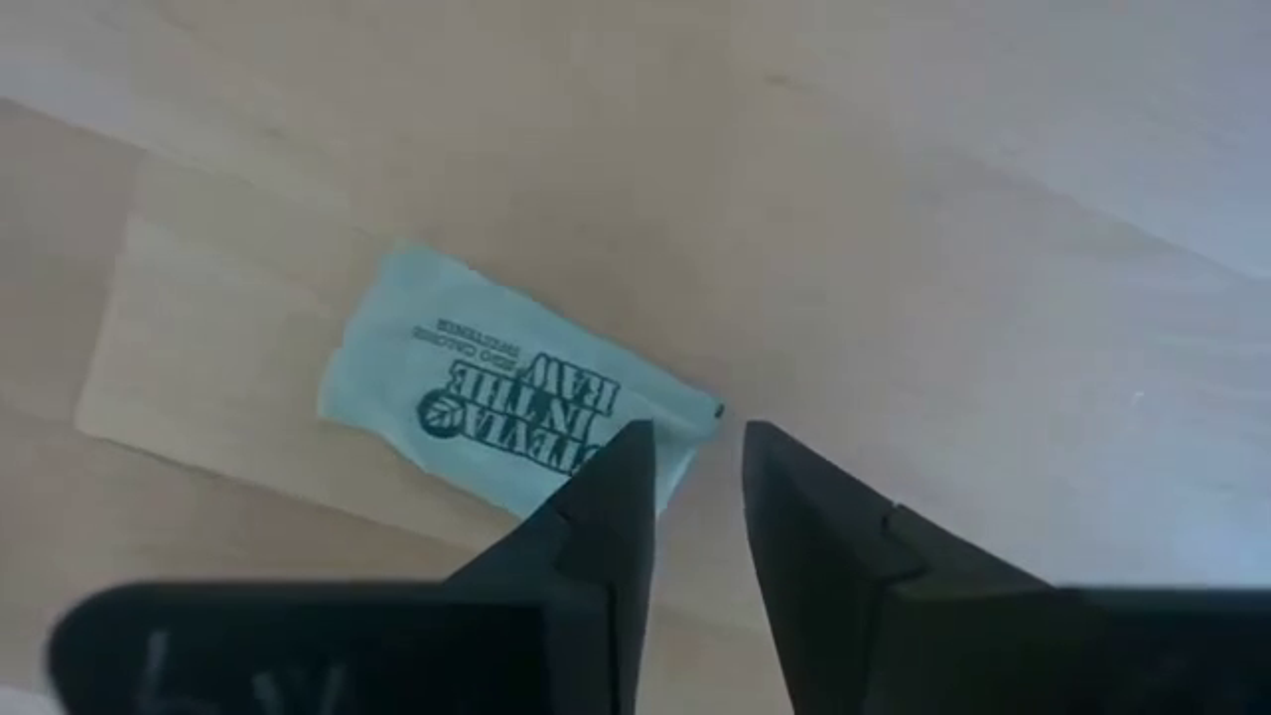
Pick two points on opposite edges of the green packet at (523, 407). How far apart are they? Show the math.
Physical size ~ 6.4 cm
Opposite edges: (352, 319), (676, 487)
Size in pixels = sqrt((676 - 352)**2 + (487 - 319)**2) = 365 px
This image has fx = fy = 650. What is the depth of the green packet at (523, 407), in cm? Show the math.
Distance = focal length * physical size / size in pixels = 650 * 6.4 / 365 = 11.4 cm
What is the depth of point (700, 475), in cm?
11.8
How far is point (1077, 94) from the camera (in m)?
0.114
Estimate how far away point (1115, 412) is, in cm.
12.3
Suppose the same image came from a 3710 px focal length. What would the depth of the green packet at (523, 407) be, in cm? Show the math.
Distance = focal length * physical size / size in pixels = 3710 * 6.4 / 365 = 65.1 cm
